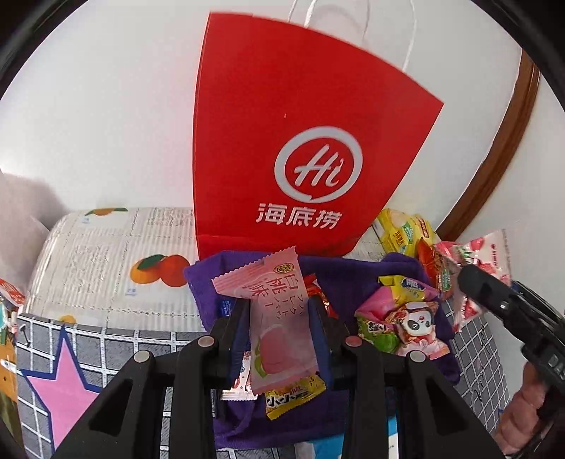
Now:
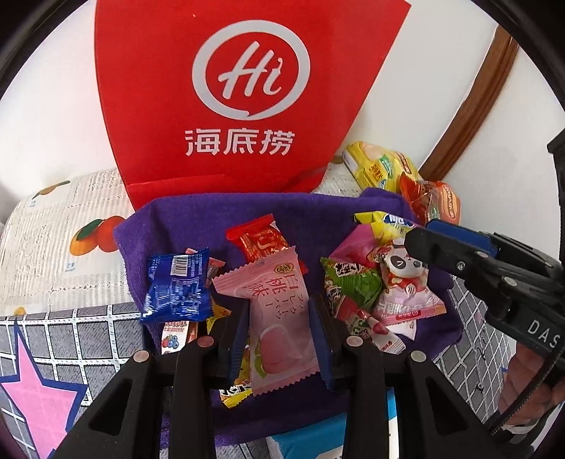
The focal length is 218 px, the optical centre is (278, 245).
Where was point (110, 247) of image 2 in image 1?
[174, 283]
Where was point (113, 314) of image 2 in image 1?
[176, 340]
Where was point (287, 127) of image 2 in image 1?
[337, 209]
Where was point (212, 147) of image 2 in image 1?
[278, 218]
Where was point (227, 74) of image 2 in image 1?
[301, 168]
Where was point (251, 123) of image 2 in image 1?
[311, 205]
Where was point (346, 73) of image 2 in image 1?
[386, 169]
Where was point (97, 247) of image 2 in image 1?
[160, 280]
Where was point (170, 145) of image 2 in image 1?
[244, 211]
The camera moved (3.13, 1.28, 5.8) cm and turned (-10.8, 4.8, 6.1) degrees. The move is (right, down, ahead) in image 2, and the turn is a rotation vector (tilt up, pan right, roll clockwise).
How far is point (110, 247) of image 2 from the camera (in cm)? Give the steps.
Same point in image 1: (174, 283)
Lens distortion: too large to triangulate
Depth ~ 17.7 cm
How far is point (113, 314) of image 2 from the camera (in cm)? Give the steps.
Same point in image 1: (176, 340)
Lens distortion: too large to triangulate
Depth ~ 14.4 cm
